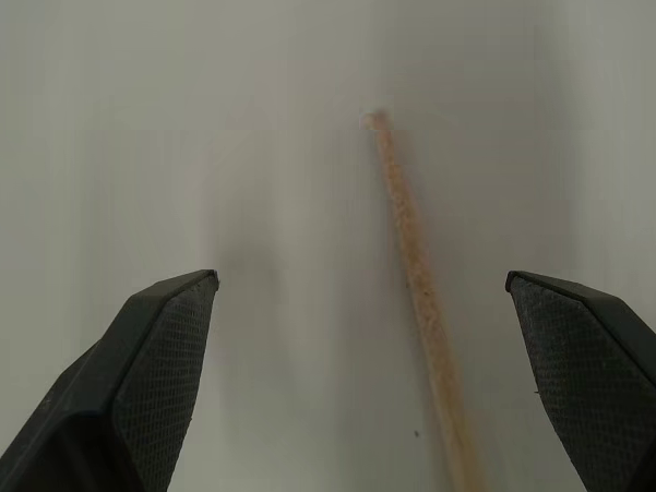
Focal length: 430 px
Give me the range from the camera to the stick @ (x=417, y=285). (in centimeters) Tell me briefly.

11.1 centimetres, roughly.

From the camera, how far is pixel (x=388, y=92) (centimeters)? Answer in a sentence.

Its depth is about 12.1 centimetres.

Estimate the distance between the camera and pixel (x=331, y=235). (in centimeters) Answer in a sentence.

Pixel (x=331, y=235) sits about 11.4 centimetres away.

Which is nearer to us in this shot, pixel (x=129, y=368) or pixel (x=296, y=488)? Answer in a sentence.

It's pixel (x=129, y=368).

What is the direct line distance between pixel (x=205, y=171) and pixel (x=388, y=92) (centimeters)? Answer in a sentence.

That's roughly 5.6 centimetres.

